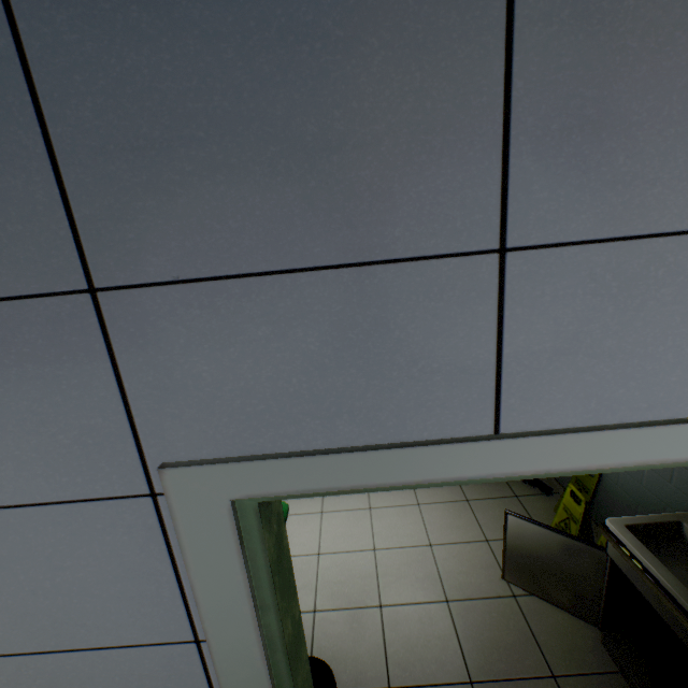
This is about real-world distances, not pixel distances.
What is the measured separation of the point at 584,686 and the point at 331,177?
10.1 feet

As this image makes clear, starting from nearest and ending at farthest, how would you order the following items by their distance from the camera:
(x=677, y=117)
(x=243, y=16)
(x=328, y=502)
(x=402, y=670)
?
(x=243, y=16) → (x=677, y=117) → (x=402, y=670) → (x=328, y=502)

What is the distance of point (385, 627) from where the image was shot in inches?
96.4

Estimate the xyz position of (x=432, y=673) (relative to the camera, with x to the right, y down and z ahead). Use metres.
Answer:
(0.56, 2.07, 2.17)

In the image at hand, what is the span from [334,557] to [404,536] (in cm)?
66

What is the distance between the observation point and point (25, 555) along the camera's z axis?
0.87 meters

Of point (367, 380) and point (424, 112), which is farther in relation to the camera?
point (367, 380)

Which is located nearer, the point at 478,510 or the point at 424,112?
the point at 424,112

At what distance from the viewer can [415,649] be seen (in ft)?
7.54

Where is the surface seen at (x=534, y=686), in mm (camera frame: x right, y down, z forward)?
(1142, 2049, 2059)

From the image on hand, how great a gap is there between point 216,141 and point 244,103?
80mm

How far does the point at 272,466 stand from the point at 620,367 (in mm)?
790

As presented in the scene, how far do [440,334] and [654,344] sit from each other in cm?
45

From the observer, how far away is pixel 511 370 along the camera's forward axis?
0.74m

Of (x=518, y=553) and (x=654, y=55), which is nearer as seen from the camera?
(x=654, y=55)

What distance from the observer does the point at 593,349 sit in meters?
0.73

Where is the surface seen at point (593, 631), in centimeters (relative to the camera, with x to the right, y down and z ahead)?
(167, 192, 230)

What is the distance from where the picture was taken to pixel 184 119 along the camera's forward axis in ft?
1.98

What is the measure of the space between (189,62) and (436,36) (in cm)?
42

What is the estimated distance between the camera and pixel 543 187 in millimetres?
640

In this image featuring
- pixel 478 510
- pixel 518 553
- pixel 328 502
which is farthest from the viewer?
pixel 328 502

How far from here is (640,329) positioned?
2.35 feet

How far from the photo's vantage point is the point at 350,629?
2.46 m
